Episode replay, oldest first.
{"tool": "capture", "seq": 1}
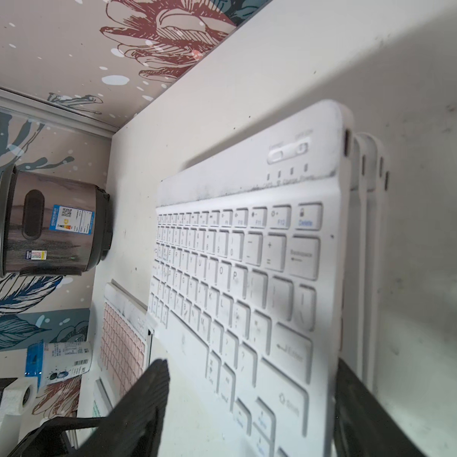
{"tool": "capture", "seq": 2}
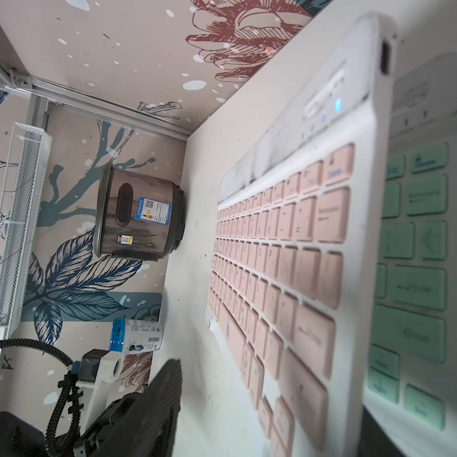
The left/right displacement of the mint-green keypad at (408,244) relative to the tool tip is 67 mm right.
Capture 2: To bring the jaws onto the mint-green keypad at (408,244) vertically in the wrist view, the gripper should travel 33 mm up.
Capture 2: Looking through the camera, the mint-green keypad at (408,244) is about 108 mm away.
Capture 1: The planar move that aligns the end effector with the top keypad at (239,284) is 4 mm left and 3 mm up.
